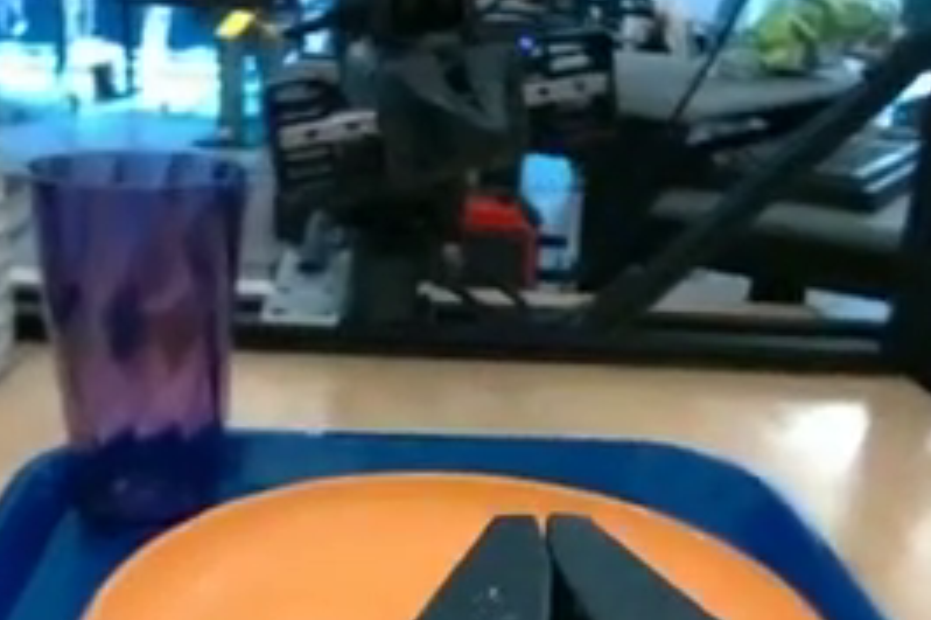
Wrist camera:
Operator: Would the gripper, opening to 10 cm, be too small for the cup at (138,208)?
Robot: No.
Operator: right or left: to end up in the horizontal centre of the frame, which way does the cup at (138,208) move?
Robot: right
